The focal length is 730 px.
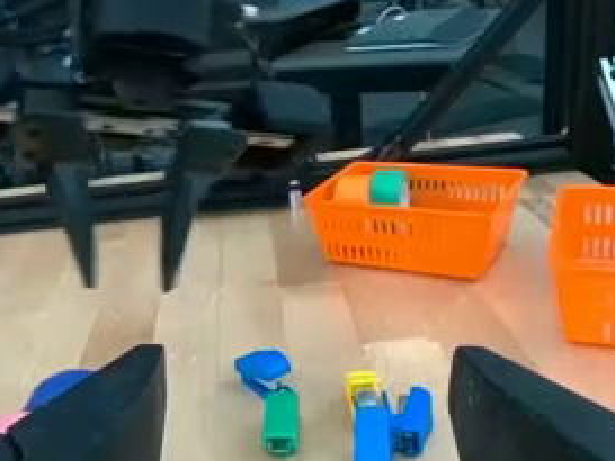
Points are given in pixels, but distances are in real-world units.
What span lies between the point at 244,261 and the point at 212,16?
345mm

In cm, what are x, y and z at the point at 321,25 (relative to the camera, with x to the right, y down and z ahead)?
(2.5, -43.7, 158.1)

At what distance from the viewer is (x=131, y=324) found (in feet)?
1.753

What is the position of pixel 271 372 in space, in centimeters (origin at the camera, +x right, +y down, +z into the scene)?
(-2.3, 8.6, 44.1)

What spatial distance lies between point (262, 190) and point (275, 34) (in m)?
0.686

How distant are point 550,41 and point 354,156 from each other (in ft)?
0.781

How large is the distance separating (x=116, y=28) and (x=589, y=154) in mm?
618

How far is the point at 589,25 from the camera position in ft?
2.445

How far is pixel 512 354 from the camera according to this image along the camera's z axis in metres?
0.466

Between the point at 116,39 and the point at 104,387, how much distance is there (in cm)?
24.3

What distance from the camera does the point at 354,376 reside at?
1.381ft

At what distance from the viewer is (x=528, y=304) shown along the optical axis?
52.5 centimetres

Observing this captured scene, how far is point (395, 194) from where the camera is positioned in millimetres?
643

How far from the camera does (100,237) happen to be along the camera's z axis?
72.0cm

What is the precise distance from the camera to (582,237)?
55.7 cm

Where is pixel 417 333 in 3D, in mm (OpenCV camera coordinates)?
(73, 70, 497)

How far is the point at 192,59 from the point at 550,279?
1.131ft

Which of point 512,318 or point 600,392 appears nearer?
point 600,392

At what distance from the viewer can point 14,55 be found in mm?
322

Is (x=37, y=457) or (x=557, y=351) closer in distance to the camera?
(x=37, y=457)

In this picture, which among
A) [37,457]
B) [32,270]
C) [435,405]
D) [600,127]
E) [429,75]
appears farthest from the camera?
[429,75]

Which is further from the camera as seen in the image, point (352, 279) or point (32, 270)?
point (32, 270)

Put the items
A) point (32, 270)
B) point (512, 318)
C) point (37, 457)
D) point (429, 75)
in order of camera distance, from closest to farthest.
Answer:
1. point (37, 457)
2. point (512, 318)
3. point (32, 270)
4. point (429, 75)
